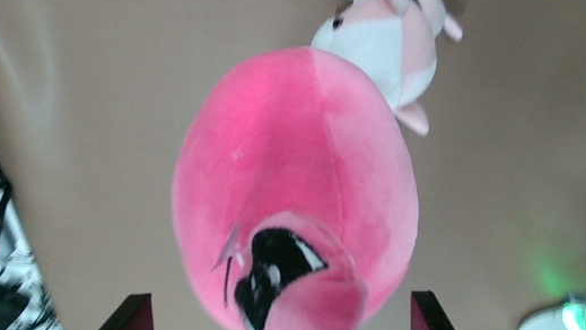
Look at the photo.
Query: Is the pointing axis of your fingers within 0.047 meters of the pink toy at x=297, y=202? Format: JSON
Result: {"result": true}
